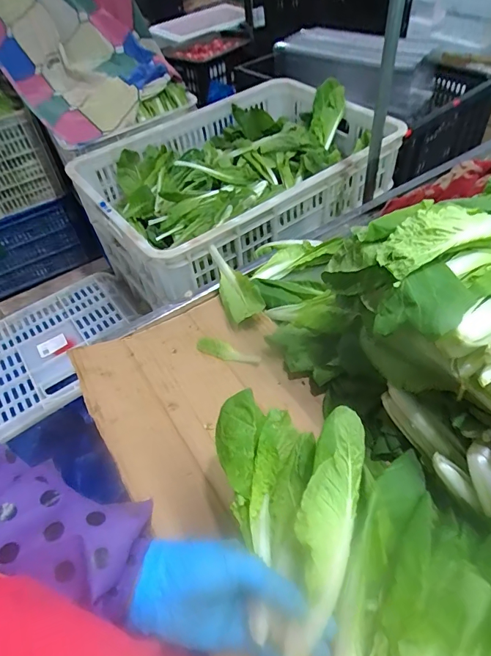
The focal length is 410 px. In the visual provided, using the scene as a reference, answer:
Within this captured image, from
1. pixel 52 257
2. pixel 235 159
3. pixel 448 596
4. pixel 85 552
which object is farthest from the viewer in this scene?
pixel 52 257

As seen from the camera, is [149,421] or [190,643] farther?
[149,421]

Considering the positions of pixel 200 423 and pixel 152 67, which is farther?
pixel 152 67

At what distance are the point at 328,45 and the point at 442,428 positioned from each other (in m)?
1.163

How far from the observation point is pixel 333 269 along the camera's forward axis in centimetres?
44.2

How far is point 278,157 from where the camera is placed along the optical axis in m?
0.866

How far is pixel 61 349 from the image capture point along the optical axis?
0.870m

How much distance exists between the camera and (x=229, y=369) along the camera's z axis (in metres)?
0.573

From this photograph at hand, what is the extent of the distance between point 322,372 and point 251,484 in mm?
220

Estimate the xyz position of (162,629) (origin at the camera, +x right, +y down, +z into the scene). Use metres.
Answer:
(-0.058, 0.212, 0.291)

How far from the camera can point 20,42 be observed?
3.733 ft

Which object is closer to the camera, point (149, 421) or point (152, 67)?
point (149, 421)

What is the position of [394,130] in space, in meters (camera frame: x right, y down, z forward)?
(0.300, -0.395, 0.833)

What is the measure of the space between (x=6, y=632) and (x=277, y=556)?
205 millimetres

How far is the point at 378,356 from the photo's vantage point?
0.458 metres

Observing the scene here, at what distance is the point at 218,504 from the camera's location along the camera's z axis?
0.454 metres

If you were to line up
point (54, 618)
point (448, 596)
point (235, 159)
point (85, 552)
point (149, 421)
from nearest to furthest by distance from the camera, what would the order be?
1. point (54, 618)
2. point (85, 552)
3. point (448, 596)
4. point (149, 421)
5. point (235, 159)

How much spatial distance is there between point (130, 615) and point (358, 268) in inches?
13.59

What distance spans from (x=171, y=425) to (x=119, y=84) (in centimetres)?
97.5

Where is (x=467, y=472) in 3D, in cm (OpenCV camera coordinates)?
(20.8, 13.5, 38.8)

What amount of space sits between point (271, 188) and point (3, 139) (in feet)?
2.852

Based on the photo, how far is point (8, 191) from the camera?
1332mm

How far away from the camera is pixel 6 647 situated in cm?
16.4
